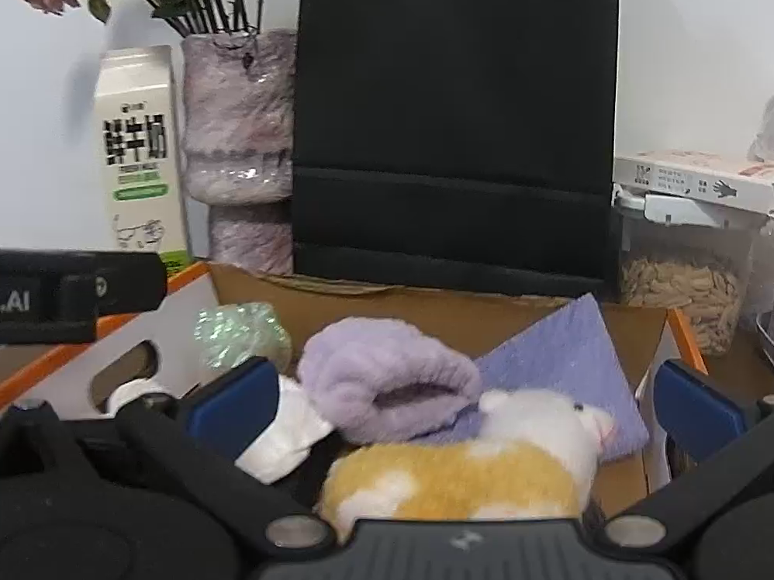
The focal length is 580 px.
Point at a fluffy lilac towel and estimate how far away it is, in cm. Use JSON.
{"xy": [378, 379], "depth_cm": 27.1}
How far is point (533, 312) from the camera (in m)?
0.352
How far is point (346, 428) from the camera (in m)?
0.268
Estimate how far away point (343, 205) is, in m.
0.449
